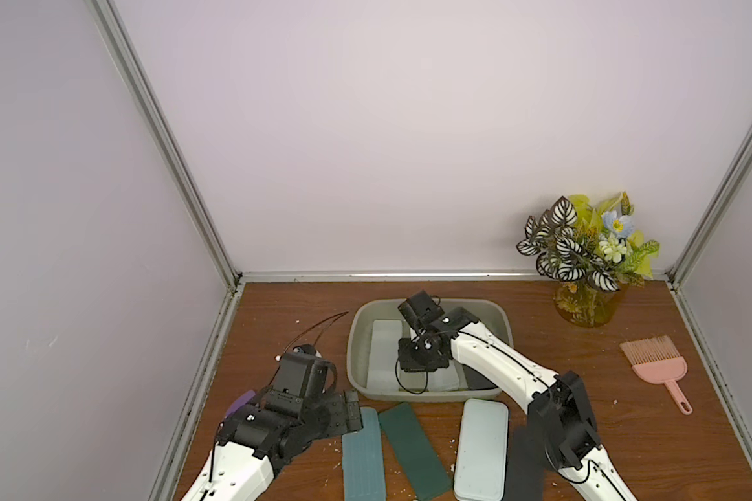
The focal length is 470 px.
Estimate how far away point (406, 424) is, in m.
0.955
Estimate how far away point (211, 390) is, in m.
1.023
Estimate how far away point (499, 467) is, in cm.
87.8
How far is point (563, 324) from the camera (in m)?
1.141
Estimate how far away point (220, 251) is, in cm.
117.5
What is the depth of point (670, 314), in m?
1.170
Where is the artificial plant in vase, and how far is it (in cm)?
(592, 253), 93.1 cm
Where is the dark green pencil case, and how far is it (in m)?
(426, 476), 0.895 m
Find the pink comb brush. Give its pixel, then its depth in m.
(656, 360), 1.059 m
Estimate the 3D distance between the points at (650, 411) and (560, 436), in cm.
43.1
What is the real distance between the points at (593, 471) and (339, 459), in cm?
47.8
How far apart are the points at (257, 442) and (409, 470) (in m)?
0.431
